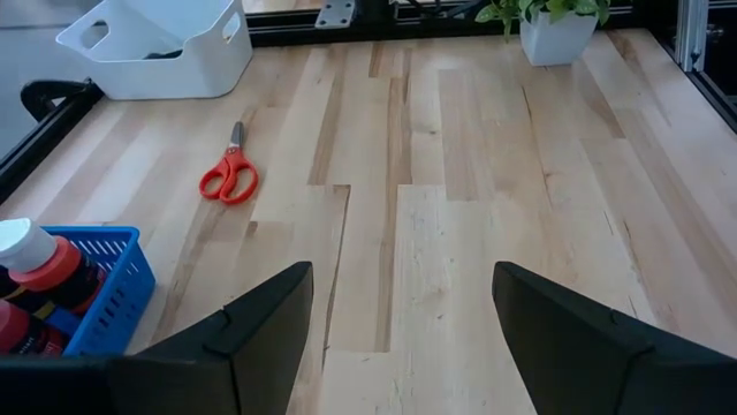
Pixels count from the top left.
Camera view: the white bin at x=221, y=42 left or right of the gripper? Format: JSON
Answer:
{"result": "left"}
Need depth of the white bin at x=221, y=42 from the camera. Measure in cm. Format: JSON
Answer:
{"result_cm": 44.5}
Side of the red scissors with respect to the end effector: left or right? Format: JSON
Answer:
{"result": "left"}
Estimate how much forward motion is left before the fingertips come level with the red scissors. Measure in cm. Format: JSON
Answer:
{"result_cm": 27.5}
